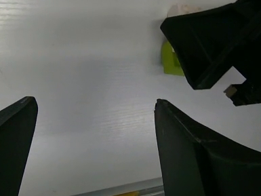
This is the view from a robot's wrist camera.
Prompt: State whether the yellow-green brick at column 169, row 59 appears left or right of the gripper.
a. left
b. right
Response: b.

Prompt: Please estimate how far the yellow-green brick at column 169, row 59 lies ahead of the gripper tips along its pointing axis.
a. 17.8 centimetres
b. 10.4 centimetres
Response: b.

